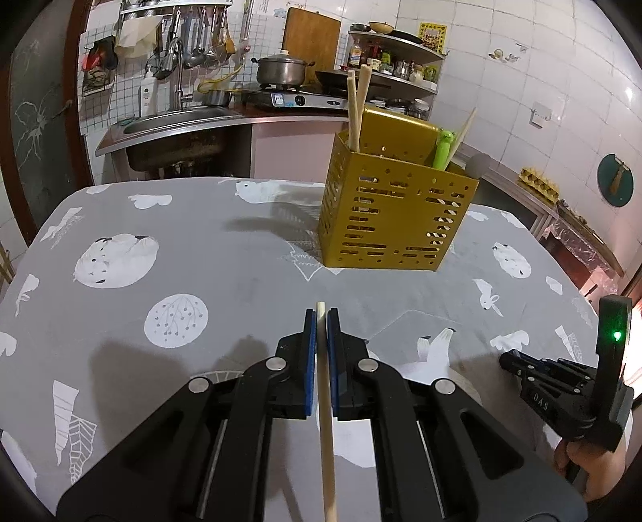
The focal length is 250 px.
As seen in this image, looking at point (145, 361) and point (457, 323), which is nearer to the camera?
point (145, 361)

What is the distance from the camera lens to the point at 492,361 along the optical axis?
19.8 cm

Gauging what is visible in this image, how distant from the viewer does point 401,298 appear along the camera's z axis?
0.830 feet

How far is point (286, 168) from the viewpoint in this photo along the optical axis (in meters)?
1.150

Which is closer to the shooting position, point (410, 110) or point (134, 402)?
point (134, 402)

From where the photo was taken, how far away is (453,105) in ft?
4.711

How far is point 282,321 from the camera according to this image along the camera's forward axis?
8.22 inches

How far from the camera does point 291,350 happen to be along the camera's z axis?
9.0cm

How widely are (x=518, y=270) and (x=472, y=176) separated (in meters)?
0.236

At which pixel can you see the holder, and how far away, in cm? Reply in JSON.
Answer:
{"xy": [395, 213], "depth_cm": 23.6}

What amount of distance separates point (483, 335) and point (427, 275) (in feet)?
0.340

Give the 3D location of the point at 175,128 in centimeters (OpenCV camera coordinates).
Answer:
(-49.6, -43.3, 65.7)

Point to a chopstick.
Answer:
[326, 401]

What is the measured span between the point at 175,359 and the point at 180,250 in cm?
13.1

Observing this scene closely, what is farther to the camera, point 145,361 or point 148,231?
point 148,231

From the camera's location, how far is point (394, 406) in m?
0.057

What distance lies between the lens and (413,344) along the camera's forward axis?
0.209m

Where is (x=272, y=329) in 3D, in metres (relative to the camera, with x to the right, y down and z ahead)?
(-0.041, 0.062, 0.201)

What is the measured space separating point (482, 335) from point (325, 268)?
19.6cm
